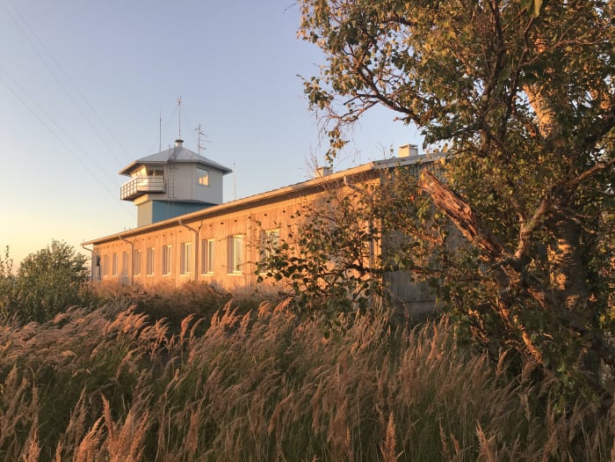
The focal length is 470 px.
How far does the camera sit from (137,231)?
28.0 m

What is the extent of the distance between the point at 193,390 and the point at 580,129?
12.3ft

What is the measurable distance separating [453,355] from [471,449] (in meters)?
1.18

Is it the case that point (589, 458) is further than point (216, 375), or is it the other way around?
point (216, 375)

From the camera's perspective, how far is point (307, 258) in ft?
15.0

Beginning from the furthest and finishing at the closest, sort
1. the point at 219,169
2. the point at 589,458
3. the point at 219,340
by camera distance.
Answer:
1. the point at 219,169
2. the point at 219,340
3. the point at 589,458

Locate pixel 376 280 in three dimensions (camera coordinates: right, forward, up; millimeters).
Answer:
(648, 4445, -462)

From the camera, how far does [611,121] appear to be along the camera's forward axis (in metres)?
3.26

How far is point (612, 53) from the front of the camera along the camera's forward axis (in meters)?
3.30

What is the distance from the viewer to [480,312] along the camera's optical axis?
13.3 feet

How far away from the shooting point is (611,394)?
3.53 metres

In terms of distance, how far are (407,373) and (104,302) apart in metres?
12.2

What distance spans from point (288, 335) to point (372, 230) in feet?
9.30

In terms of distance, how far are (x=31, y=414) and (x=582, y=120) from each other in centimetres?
467

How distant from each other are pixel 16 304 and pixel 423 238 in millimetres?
9797

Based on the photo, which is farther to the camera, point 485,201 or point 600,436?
point 485,201

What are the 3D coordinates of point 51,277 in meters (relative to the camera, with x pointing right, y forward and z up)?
(-7.14, 13.20, -1.30)

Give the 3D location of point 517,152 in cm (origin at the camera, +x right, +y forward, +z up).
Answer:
(183, 412, 68)

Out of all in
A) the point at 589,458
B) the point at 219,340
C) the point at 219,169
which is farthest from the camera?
the point at 219,169

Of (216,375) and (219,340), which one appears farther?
(219,340)

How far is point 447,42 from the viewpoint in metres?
3.64

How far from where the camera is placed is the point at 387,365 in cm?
465

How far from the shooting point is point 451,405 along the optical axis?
362cm
